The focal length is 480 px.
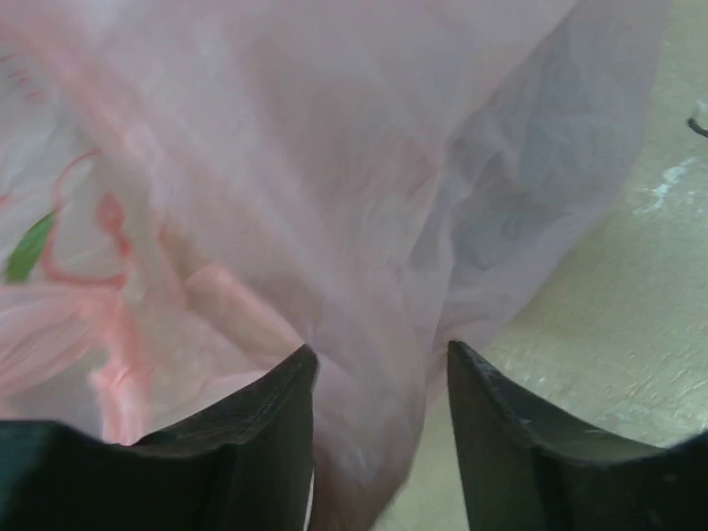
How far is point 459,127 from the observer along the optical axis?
0.616 ft

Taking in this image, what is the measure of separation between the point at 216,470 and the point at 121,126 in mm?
212

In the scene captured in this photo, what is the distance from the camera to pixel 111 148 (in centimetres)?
23.3

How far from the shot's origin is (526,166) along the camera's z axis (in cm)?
18.8

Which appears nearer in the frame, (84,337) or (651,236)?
(651,236)

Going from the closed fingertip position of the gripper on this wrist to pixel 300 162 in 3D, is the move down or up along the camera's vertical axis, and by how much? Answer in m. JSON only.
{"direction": "up", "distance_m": 0.073}

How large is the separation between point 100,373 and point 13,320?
46 mm

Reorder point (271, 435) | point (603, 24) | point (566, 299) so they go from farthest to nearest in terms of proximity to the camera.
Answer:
point (566, 299)
point (603, 24)
point (271, 435)

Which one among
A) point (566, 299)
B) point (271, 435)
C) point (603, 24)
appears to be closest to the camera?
point (271, 435)

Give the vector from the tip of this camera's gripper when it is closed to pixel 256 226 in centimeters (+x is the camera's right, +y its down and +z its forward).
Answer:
(-5.1, -4.5, 6.2)

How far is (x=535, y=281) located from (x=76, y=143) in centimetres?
22.3

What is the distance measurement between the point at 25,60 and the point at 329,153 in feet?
0.51

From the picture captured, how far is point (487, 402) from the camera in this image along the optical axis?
0.09 meters

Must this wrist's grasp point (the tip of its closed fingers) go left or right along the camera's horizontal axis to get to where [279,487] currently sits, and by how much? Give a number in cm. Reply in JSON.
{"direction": "left", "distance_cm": 2.4}

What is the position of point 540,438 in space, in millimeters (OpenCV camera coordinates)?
(29, 26, 71)

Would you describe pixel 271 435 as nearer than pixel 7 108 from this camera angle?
Yes

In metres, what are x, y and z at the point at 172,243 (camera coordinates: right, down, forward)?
(-0.082, -0.010, 0.223)

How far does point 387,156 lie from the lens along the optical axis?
0.657 feet

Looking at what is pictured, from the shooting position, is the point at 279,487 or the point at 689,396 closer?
the point at 279,487

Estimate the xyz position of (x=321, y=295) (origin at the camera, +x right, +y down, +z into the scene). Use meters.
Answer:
(-0.013, 0.013, 0.203)

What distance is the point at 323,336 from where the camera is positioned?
0.660 ft

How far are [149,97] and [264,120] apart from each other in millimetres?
57

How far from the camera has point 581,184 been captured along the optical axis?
19.1 cm

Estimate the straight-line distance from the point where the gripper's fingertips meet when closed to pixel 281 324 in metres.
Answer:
0.07

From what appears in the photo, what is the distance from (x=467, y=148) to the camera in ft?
0.62

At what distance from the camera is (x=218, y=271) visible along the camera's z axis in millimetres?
215
